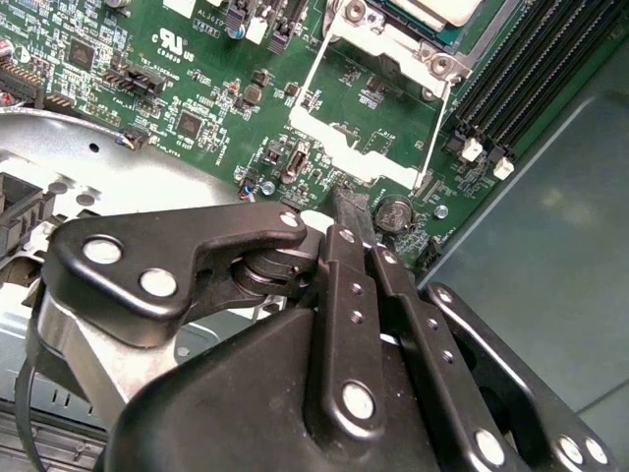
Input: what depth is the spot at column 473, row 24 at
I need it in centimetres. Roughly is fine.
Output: 17 centimetres.
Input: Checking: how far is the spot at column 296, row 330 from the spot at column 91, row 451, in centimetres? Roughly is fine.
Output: 21 centimetres.
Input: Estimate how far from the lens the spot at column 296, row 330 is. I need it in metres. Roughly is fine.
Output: 0.08 metres.
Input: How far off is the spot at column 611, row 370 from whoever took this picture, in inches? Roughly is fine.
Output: 5 inches.
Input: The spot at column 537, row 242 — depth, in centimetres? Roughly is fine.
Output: 18 centimetres.
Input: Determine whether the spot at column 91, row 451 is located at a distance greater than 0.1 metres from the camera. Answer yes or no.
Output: Yes.
